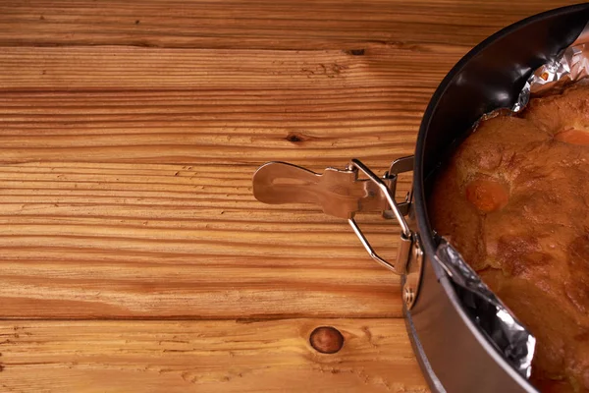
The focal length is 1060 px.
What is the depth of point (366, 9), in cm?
62.5
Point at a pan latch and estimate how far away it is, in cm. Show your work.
Position in the image: (349, 203)
Endpoints: (269, 162), (422, 251)
Size in the image = √((422 - 269)² + (251 - 162)²) = 177 px
Physical size ≈ 7.5 cm
Distance = focal length · physical size / size in the image = 1060 · 7.5 / 177 = 44.9 cm
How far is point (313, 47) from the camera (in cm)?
60.1
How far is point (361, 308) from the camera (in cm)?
48.8
